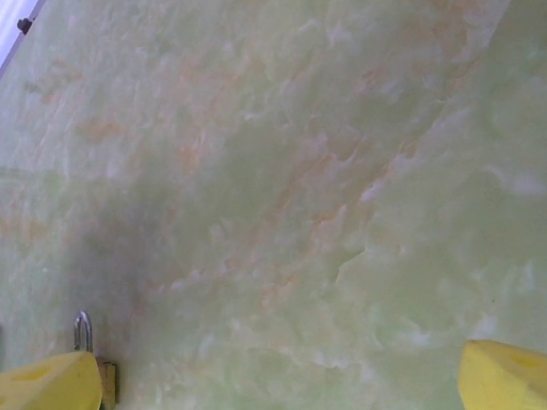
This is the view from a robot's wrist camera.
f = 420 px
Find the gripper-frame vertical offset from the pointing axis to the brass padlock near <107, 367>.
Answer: down 8.3 in
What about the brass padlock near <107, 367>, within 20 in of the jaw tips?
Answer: yes
